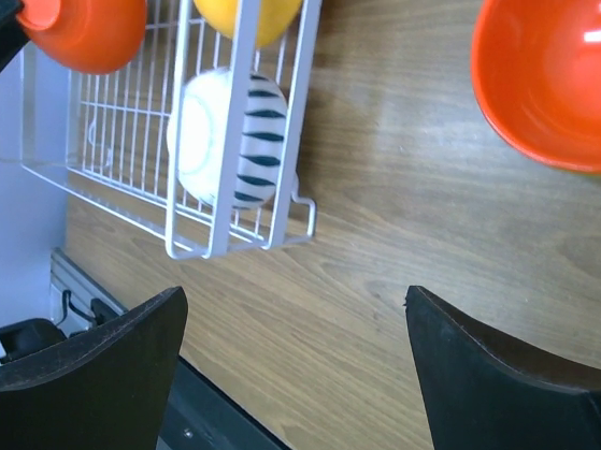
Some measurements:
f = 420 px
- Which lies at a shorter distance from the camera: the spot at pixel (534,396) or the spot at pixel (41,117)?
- the spot at pixel (534,396)
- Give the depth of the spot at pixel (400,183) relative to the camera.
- 305 millimeters
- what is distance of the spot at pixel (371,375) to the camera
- 329 millimeters
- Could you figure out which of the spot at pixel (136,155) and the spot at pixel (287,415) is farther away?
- the spot at pixel (136,155)
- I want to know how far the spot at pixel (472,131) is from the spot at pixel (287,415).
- 298 millimeters
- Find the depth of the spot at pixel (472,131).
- 268 millimeters
